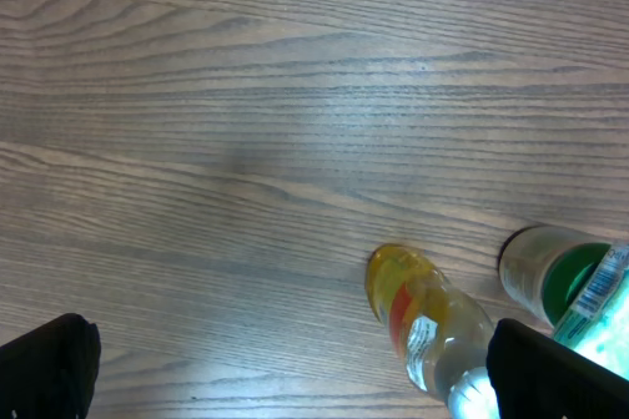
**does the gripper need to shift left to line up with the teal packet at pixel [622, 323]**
No.

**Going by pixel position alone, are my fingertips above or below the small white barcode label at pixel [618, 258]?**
Below.

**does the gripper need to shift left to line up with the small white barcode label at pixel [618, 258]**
No.

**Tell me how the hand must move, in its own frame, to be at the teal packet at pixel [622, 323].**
Right: 18.1 cm, then down: 8.4 cm, then forward: 9.3 cm.

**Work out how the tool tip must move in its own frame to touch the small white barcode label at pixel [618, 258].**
Right: 18.5 cm, then down: 5.7 cm, then forward: 11.4 cm.

